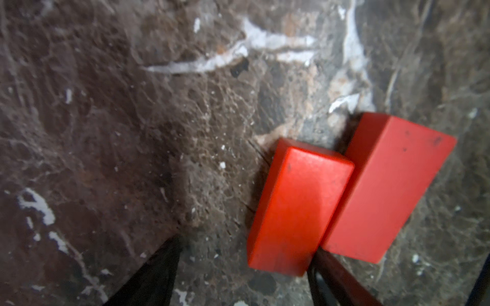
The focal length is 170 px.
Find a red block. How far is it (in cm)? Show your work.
Pixel: (399, 152)
Edge pixels: (349, 256), (412, 122)
Span in the image = √((412 − 349)² + (256 − 122)²) = 148 px
Actual span ≈ 6.0 cm
Distance from the camera = focal length × actual span ÷ span in the image = 170 × 6.0 ÷ 148 = 6.9 cm
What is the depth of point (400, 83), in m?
0.073
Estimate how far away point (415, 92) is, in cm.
7.4
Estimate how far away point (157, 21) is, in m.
0.067
